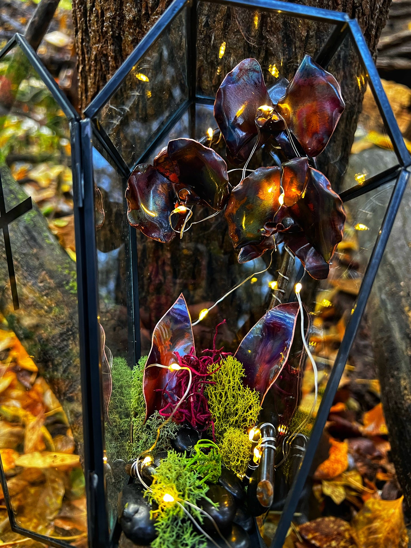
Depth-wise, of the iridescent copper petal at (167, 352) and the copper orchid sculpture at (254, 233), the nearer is the copper orchid sculpture.
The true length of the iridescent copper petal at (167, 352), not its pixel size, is 6.9 cm.
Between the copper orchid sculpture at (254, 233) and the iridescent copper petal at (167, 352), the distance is 8.2 cm.
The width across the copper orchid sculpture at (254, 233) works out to 9.7 cm.
